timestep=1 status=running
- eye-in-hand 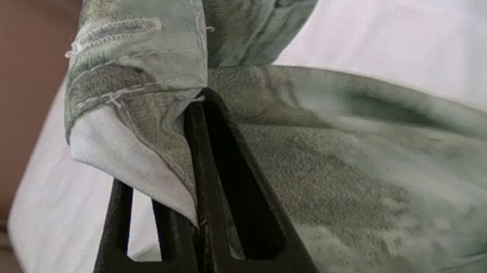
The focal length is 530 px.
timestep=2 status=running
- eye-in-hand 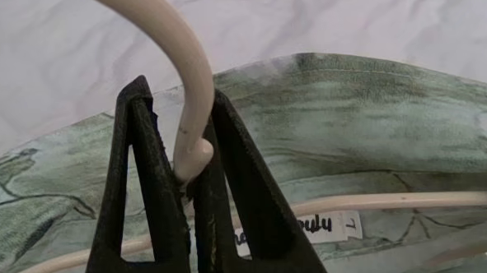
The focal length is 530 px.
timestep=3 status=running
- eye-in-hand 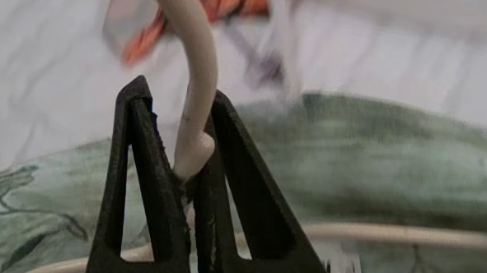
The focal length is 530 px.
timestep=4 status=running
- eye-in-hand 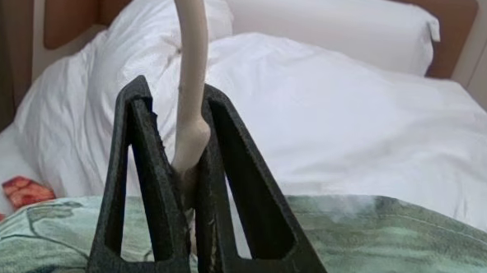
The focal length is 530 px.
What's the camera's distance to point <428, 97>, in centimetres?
117 centimetres
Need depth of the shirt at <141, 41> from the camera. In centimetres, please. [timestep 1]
12 centimetres
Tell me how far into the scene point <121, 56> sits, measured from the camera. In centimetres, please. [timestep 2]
63 centimetres
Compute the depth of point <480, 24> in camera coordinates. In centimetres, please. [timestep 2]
68 centimetres
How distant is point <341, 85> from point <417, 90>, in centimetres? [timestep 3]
10 centimetres
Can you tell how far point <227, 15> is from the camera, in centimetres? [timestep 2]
67 centimetres
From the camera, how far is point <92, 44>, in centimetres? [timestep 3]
78 centimetres
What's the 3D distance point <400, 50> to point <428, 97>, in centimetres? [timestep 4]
29 centimetres
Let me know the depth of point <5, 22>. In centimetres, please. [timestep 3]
80 centimetres
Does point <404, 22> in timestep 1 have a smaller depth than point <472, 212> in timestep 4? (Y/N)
Y
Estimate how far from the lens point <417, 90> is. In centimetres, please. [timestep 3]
77 centimetres
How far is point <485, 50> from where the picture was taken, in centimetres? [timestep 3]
82 centimetres
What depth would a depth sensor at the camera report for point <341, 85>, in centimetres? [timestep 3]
77 centimetres
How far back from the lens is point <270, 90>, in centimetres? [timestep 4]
104 centimetres
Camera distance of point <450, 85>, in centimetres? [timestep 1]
38 centimetres
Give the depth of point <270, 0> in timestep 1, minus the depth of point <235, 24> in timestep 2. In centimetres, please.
-50 centimetres
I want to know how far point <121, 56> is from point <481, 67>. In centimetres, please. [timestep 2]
41 centimetres
